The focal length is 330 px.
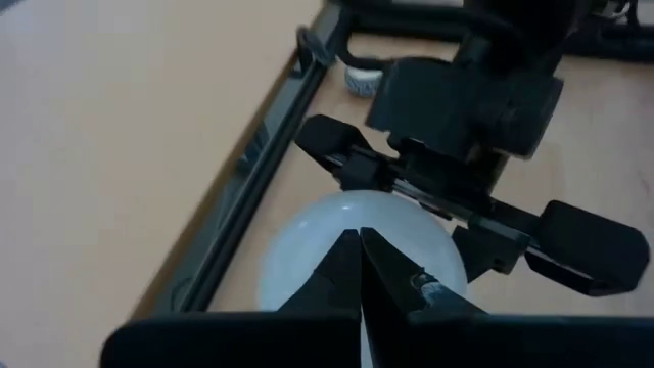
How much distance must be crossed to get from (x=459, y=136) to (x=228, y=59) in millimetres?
554

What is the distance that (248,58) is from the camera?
0.60m

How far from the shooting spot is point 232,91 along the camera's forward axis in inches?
21.68

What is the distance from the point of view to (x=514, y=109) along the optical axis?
0.15 m

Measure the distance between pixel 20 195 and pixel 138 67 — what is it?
29.5 centimetres

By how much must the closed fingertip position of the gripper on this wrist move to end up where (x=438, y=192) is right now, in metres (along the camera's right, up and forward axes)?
(0.054, 0.015, 0.083)

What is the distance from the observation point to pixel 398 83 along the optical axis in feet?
0.55

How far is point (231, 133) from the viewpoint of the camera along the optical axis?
493 mm

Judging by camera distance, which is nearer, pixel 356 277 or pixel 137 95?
pixel 356 277

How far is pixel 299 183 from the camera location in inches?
16.94

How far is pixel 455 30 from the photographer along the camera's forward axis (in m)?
0.56

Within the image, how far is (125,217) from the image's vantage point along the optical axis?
0.43 meters

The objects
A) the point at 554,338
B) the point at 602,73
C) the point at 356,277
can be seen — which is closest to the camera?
the point at 554,338

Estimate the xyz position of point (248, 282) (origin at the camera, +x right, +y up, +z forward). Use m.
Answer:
(-0.088, -0.105, 0.361)

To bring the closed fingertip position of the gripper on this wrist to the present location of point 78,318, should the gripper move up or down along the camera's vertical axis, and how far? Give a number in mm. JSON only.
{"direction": "down", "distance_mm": 126}

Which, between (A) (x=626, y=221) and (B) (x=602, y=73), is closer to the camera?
(A) (x=626, y=221)

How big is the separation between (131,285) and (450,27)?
0.61 meters

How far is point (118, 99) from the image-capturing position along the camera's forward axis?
0.57 metres

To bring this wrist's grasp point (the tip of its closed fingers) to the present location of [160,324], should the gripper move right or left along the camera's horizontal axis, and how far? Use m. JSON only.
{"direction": "left", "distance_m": 0.028}

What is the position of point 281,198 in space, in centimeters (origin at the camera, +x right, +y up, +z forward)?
(-6.1, -1.6, 42.0)

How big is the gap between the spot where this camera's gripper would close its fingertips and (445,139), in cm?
7.9

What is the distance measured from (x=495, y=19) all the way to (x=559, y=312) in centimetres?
28.4

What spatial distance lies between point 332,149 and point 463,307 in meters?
0.18

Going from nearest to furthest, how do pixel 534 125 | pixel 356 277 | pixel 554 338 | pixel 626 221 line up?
pixel 554 338 < pixel 356 277 < pixel 534 125 < pixel 626 221

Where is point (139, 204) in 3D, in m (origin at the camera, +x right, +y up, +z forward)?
(-0.252, -0.025, 0.436)

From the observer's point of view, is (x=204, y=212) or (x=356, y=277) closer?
(x=356, y=277)

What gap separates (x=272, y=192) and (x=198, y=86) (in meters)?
0.28
